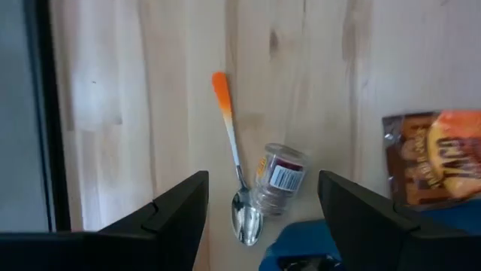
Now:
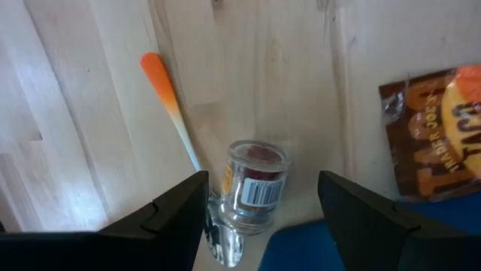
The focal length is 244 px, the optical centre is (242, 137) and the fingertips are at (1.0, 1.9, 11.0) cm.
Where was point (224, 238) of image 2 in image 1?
[248, 218]
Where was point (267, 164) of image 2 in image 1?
[293, 157]
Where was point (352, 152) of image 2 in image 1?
[359, 164]
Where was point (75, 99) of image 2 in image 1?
[155, 98]
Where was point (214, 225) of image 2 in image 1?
[241, 208]
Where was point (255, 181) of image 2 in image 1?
[282, 169]
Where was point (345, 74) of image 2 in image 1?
[358, 106]
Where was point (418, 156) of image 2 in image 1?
[408, 173]
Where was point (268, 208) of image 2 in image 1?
[288, 194]
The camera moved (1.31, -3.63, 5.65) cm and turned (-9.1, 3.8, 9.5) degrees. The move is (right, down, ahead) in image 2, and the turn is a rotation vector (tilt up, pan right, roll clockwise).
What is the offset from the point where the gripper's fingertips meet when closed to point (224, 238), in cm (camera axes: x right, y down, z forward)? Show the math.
Same point in image 1: (248, 218)
Lens distortion: small
With the camera's turn undone = (248, 218) rotated by (9.1, -3.8, -9.5) degrees = (242, 176)
Shift in y = 176 − 238 = -62 px
Pixels from centre = 176 − 137 = 39 px
Depth = (focal length × move down − pixels from centre × move ahead) / shift = (244 × (-3.63) − 39 × 5.65) / (-62) = (-885.72 − 220.35) / (-62) = -1106.07 / (-62) = 17.8 cm
Right of the camera = (x − centre x) × depth / focal length = (224 − 242) × 17.8 / 244 = -1.3 cm
Down from the camera = (y − centre y) × depth / focal length = (238 − 137) × 17.8 / 244 = 7.4 cm
Offset = (right, down, depth) − fingertips = (-1.3, 7.4, 17.8) − (1.0, 1.9, 11.0) = (-2.3, 5.5, 6.8) cm
Between the fingers? no
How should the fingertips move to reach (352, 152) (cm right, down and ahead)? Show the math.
Same point in image 1: (359, 164)
Lens distortion: small
With the camera's turn undone = (359, 164) rotated by (9.1, -3.8, -9.5) degrees = (339, 107)
Shift in y = 107 − 152 = -45 px
Pixels from centre = 107 − 137 = -30 px
Depth = (focal length × move down − pixels from centre × move ahead) / shift = (244 × (-3.63) − (-30) × 5.65) / (-45) = (-885.72 − (-169.5)) / (-45) = -716.22 / (-45) = 15.9 cm
Right of the camera = (x − centre x) × depth / focal length = (352 − 242) × 15.9 / 244 = 7.2 cm
Down from the camera = (y − centre y) × depth / focal length = (152 − 137) × 15.9 / 244 = 1.0 cm
Offset = (right, down, depth) − fingertips = (7.2, 1.0, 15.9) − (1.0, 1.9, 11.0) = (6.2, -0.9, 4.9) cm
Between the fingers? no
